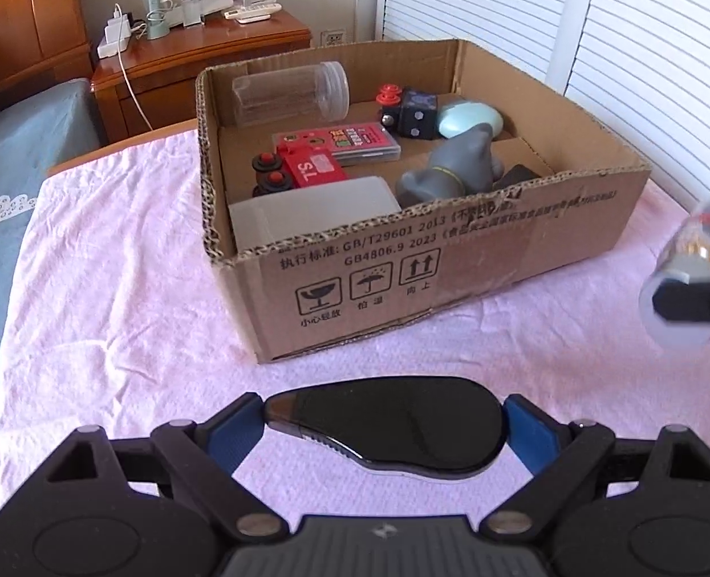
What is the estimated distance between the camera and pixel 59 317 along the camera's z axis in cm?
22.9

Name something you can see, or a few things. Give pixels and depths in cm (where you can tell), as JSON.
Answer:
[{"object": "white box", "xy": [315, 212], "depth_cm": 20.4}, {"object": "mint egg-shaped case", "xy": [469, 121]}, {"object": "red toy", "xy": [309, 170], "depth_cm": 23.9}, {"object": "open cardboard box", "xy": [446, 269], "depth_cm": 20.3}, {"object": "glossy black mouse", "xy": [389, 418], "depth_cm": 13.6}, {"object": "clear jar", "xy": [292, 93]}]

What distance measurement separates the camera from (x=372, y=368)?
211 mm

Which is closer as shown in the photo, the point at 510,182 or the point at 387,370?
the point at 387,370

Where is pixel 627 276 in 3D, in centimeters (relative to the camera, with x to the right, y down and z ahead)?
(18.8, -0.9, 25.1)

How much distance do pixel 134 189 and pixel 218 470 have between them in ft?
1.000

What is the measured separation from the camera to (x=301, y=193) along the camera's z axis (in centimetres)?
21.2

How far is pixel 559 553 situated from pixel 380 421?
0.091 m

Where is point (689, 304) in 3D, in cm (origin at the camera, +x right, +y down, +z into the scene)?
(12.3, 0.5, 12.1)

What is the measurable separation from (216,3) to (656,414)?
1162 mm

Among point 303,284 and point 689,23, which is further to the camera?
point 689,23

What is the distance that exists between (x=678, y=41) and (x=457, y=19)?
581 mm

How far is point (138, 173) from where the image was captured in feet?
1.063

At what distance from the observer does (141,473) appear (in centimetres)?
8.4

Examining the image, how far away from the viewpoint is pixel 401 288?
20.1cm

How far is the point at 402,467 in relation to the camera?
0.411ft

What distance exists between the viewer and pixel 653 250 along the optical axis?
10.58 inches
